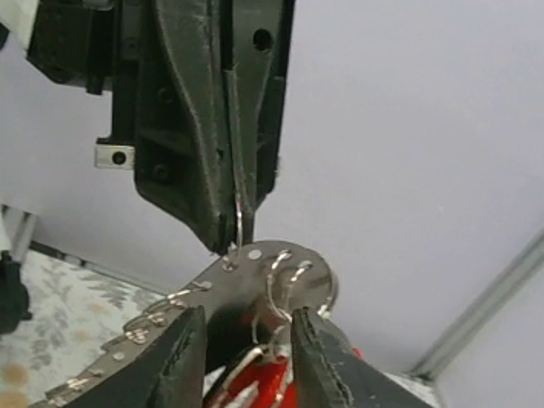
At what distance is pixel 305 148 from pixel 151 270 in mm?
297

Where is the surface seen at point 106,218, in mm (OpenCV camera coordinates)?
(-236, 21, 851)

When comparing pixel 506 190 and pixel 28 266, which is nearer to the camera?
pixel 28 266

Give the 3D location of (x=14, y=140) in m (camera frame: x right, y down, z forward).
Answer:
(-0.336, -0.083, 0.780)

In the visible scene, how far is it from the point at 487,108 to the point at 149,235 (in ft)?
1.66

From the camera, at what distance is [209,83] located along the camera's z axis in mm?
203

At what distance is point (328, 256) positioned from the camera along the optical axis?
0.94 m

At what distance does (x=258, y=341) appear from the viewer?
175mm

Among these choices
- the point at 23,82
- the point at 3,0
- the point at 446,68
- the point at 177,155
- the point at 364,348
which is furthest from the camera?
the point at 364,348

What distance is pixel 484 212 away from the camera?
931 mm

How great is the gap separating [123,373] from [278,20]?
0.522ft

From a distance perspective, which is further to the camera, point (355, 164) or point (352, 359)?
point (355, 164)

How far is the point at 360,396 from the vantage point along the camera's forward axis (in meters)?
0.09

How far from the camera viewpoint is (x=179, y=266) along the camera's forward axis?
907mm

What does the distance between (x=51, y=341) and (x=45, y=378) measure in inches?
2.11

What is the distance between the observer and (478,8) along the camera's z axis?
0.77m

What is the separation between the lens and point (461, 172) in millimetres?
889

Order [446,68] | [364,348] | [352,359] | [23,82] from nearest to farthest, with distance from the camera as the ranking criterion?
1. [352,359]
2. [23,82]
3. [446,68]
4. [364,348]

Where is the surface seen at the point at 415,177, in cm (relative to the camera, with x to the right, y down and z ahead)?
(20.8, -3.8, 88.4)

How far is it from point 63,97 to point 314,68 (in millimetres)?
319

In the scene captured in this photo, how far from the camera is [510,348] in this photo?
0.96 metres

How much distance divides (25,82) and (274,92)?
0.59m

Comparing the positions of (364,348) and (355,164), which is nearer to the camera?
(355,164)
